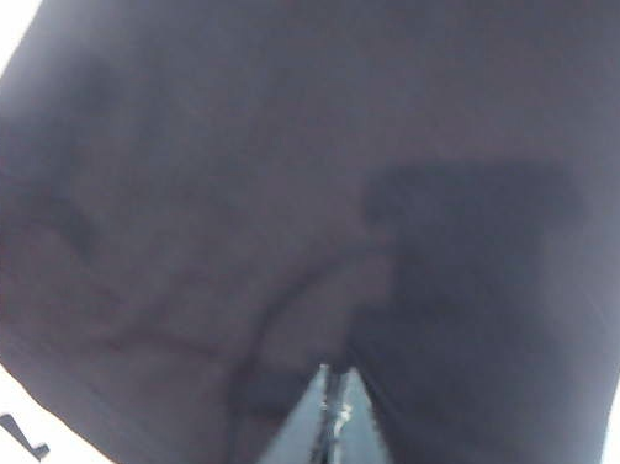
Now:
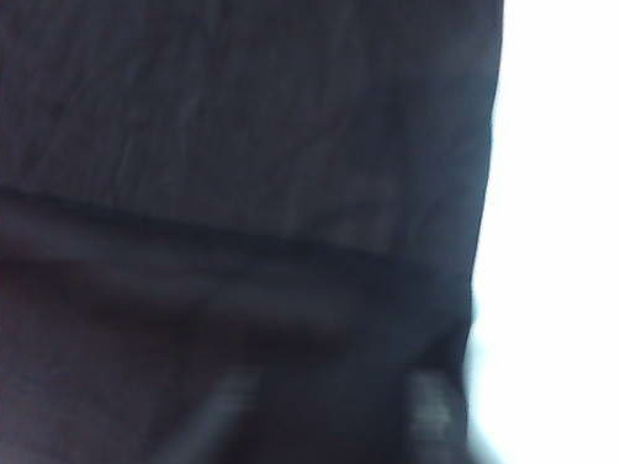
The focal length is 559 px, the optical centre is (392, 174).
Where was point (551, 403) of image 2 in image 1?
out of view
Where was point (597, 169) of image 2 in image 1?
out of view
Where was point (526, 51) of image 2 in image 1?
out of view
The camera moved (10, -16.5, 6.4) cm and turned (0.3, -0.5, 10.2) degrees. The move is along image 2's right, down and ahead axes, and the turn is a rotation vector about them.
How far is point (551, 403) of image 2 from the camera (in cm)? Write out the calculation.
In image 1: out of view, so can't triangulate
Estimated depth: about 12.7 cm
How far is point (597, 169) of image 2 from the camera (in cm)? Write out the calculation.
In image 1: out of view, so can't triangulate
Estimated depth: about 13.2 cm
